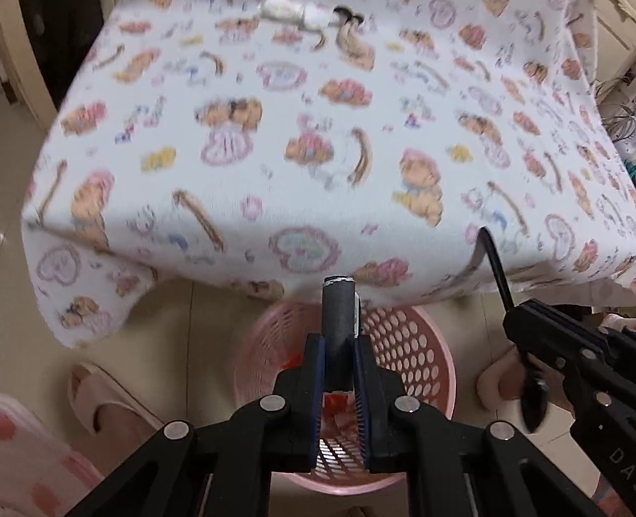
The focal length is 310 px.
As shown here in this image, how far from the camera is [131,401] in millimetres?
408

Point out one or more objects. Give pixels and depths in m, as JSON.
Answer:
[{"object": "small dark scrap", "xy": [349, 17], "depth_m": 0.208}, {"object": "black plastic spoon", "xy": [496, 269], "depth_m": 0.143}, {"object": "crumpled white tissue", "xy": [286, 10], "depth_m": 0.202}, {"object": "table", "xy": [336, 127], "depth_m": 0.159}, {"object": "pink perforated basket", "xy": [412, 346], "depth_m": 0.378}, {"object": "dark grey cylinder", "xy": [339, 310], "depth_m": 0.131}]

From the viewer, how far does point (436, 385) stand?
13.21 inches

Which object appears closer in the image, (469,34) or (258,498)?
(258,498)

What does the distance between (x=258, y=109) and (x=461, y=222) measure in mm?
124

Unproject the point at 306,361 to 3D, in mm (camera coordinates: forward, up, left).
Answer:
(101, -34, 4)

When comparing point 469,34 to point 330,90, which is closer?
point 330,90

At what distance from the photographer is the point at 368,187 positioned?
144mm

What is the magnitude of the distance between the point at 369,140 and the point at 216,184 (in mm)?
83

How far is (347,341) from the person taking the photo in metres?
0.126

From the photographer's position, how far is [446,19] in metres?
0.231

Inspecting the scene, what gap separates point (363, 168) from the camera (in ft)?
0.488

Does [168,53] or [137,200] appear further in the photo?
[168,53]

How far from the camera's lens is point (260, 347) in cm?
33.3

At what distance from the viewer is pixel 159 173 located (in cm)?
13.0

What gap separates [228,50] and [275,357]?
392mm

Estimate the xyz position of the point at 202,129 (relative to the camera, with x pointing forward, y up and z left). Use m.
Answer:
(0.145, 0.067, 0.061)

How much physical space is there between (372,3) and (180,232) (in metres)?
0.273
